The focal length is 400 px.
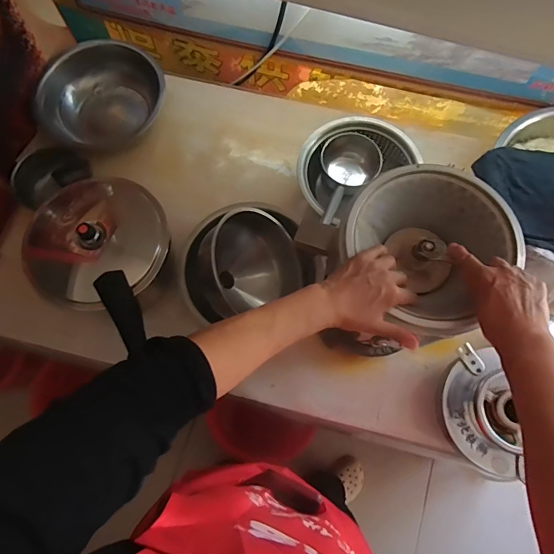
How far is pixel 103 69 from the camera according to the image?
1.07 m

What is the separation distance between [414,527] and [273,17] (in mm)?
1513

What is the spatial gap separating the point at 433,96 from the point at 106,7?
920 mm

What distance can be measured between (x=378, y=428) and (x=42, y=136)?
109.8 cm

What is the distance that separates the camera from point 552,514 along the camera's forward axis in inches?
12.28

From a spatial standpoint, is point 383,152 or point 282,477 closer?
point 282,477

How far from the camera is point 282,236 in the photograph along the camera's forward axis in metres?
0.92

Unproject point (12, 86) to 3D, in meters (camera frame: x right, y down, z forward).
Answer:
(-0.639, -0.459, 0.960)

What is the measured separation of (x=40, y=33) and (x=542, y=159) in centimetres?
125.5

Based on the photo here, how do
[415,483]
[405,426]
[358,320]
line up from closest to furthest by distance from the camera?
[358,320] < [405,426] < [415,483]

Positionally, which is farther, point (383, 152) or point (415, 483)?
point (415, 483)

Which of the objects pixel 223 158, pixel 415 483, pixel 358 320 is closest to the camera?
pixel 358 320

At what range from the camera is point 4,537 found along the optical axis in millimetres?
213

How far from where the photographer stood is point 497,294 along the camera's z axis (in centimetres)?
44.9

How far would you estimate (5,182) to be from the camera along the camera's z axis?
1.02 meters

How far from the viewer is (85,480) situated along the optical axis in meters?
0.26

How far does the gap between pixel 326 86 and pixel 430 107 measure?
29.1 cm

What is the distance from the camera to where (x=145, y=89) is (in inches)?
43.34

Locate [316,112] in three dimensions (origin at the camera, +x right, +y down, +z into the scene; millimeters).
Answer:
(111, -466, 1131)

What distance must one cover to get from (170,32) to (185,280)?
0.73m

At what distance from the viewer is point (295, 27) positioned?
0.95m

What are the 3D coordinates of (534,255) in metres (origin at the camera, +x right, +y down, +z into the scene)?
(0.544, -0.046, 0.842)
